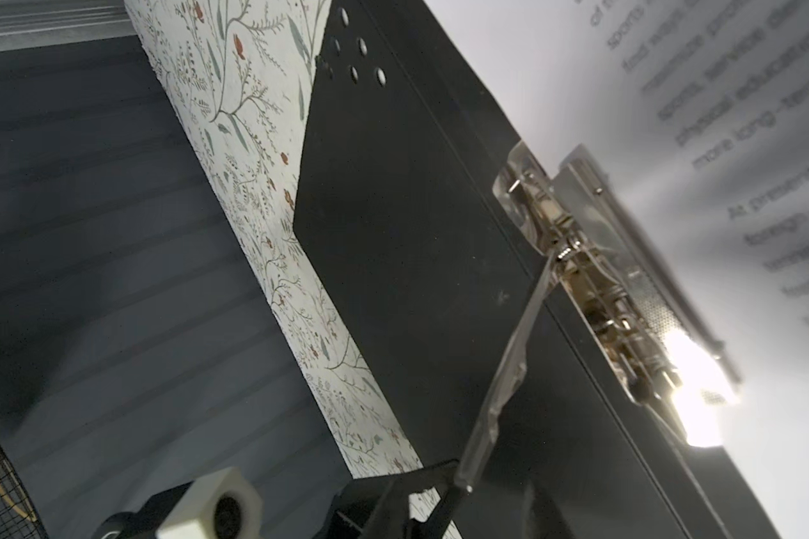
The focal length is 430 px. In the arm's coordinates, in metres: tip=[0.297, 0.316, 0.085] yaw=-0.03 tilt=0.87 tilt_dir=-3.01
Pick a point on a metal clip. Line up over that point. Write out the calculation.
Metal clip: at (600, 284)
Going straight down, the gripper lands at: (628, 354)
Error right in the picture ≈ -0.014 m
Error up in the picture ≈ 0.017 m
Picture right, in the arm's axes = (cos(yaw), sin(yaw)) = (cos(-0.03), sin(-0.03)) = (1.000, -0.030)
Picture up, in the arm's axes = (-sin(yaw), cos(yaw)) = (0.030, 1.000)
Move = error right · picture right + error up · picture up = -0.014 · (1.000, -0.030) + 0.017 · (0.030, 1.000) = (-0.013, 0.017) m
Goal = tip + move = (0.297, 0.316) + (-0.013, 0.017) = (0.284, 0.333) m
Length of the move = √((-0.013)² + 0.017²) = 0.021 m
Lined up before moving (within 0.02 m)? 0.021 ≥ 0.02, so no
